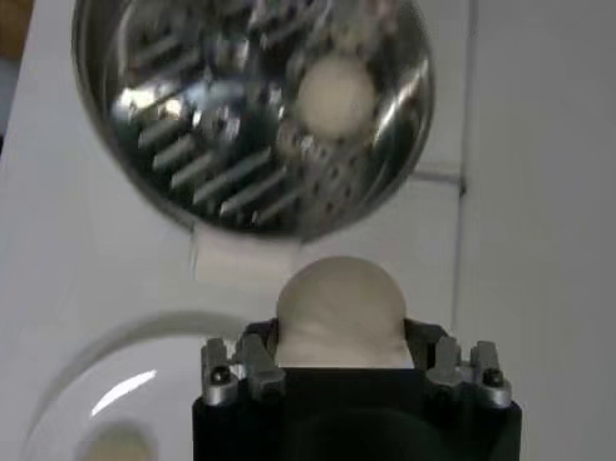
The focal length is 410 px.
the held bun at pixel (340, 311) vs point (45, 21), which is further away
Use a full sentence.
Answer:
Between the held bun at pixel (340, 311) and point (45, 21), the object deeper in the scene is point (45, 21).
